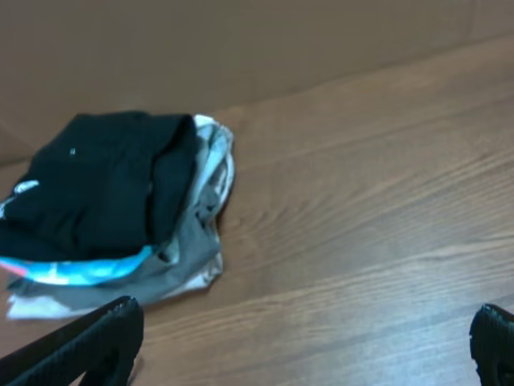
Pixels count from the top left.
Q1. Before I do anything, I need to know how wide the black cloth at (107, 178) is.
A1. 20.8 centimeters.

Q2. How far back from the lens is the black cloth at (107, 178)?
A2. 39.6 centimeters.

